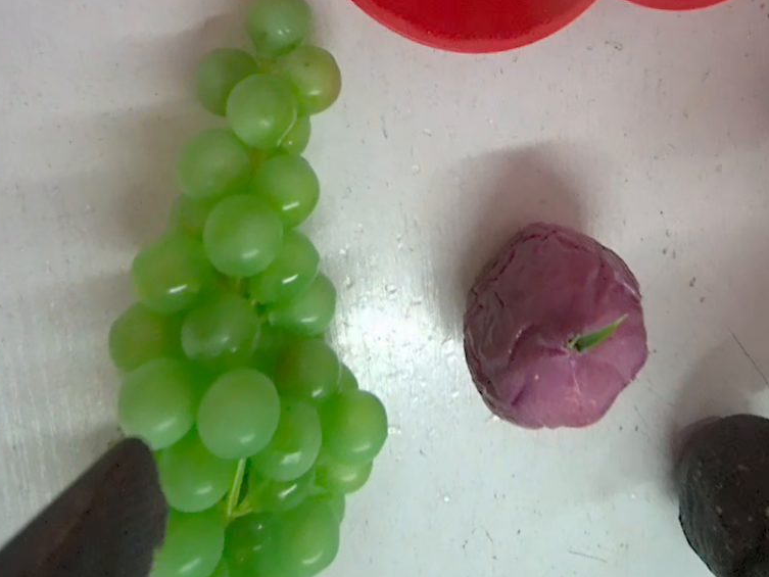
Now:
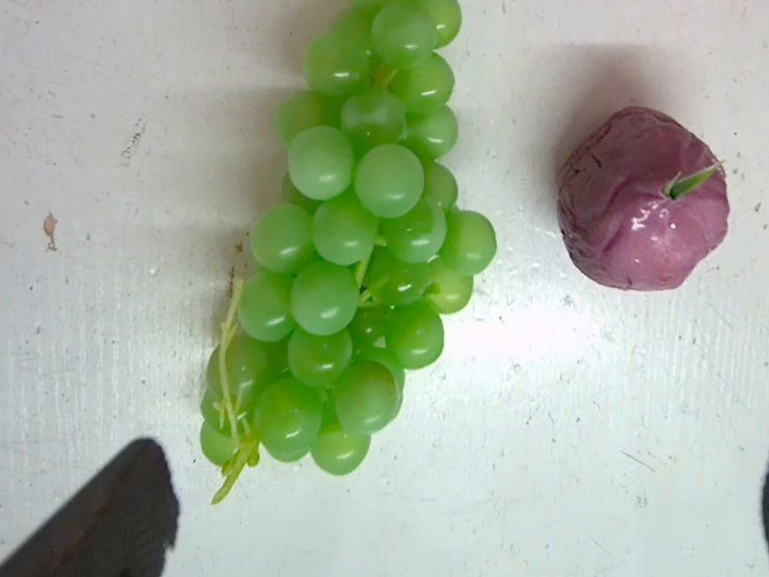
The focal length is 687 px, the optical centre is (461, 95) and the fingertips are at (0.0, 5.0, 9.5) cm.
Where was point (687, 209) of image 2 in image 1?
[596, 355]
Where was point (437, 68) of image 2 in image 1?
[297, 249]
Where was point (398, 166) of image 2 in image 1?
[248, 398]
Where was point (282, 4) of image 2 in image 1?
[120, 178]
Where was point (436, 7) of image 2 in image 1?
[285, 185]
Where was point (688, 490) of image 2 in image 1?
[645, 571]
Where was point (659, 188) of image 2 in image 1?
[562, 342]
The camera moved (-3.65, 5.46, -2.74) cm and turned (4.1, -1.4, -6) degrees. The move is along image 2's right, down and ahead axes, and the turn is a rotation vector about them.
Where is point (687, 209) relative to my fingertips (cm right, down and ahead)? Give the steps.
In image 1: (596, 355)
Lens distortion: small
With the camera's turn undone = (596, 355) rotated by (-4.1, 1.4, 6) degrees = (586, 428)
Shift in y = 428 − 209 = 219 px
Pixels from centre = 428 − 95 = 333 px
Depth = (focal length × move down − pixels from centre × move ahead) ÷ shift = (687 × 5.46 − 333 × (-2.74)) ÷ 219 = (3751.02 − (-912.42)) ÷ 219 = 4663.44 ÷ 219 = 21.3 cm
Right of the camera ≈ 7.0 cm
Down from the camera ≈ 3.3 cm
From the fingertips = (right, down, depth) − fingertips = (7.0, 3.3, 21.3) − (0.0, 5.0, 9.5) = (7.0, -1.7, 11.8) cm
Would the fingertips close on that exact spot? no
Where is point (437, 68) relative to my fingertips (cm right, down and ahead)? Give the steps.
In image 1: (297, 249)
Lens distortion: small
With the camera's turn undone = (297, 249) rotated by (-4.1, 1.4, 6) degrees = (294, 283)
Shift in y = 283 − 68 = 215 px
Pixels from centre = 283 − 95 = 188 px
Depth = (focal length × move down − pixels from centre × move ahead) ÷ shift = (687 × 5.46 − 188 × (-2.74)) ÷ 215 = (3751.02 − (-515.12)) ÷ 215 = 4266.14 ÷ 215 = 19.8 cm
Right of the camera = (x − centre x) × depth ÷ focal length = (437 − 461) × 19.8 ÷ 687 = -0.7 cm
Down from the camera = (y − centre y) × depth ÷ focal length = (68 − 95) × 19.8 ÷ 687 = -0.8 cm
From the fingertips = (right, down, depth) − fingertips = (-0.7, -0.8, 19.8) − (0.0, 5.0, 9.5) = (-0.7, -5.8, 10.3) cm
Would the fingertips close on that exact spot? no
